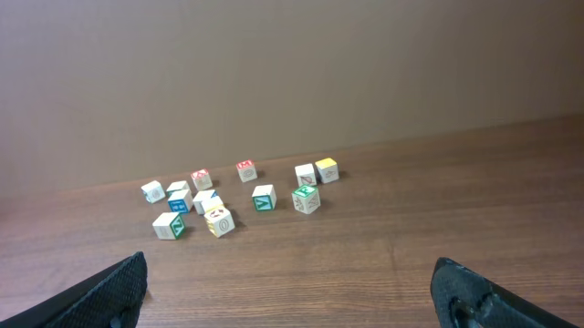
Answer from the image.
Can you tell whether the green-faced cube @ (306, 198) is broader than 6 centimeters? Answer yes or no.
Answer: no
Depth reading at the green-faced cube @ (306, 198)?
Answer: 42.9 centimeters
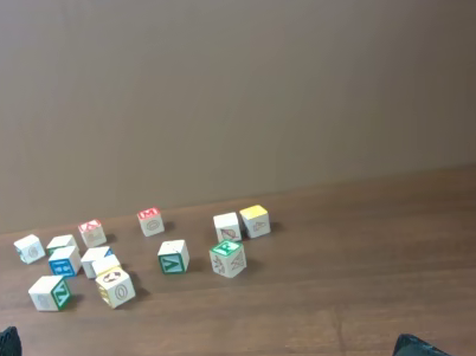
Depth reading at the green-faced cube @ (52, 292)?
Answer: 43.7 centimeters
